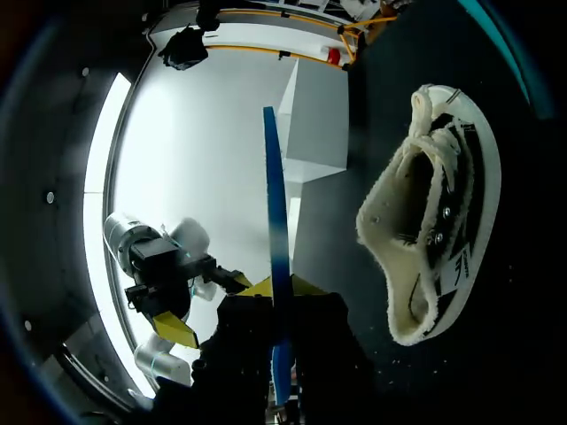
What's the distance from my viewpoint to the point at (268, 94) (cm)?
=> Close to 153.8 cm.
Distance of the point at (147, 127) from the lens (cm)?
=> It's about 137.6 cm away.
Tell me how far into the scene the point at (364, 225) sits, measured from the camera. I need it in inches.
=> Its depth is about 6.2 in.
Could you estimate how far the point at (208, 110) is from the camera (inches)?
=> The depth is 57.7 in.
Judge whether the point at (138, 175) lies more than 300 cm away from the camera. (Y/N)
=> N
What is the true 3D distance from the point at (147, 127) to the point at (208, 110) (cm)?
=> roughly 68.7 cm
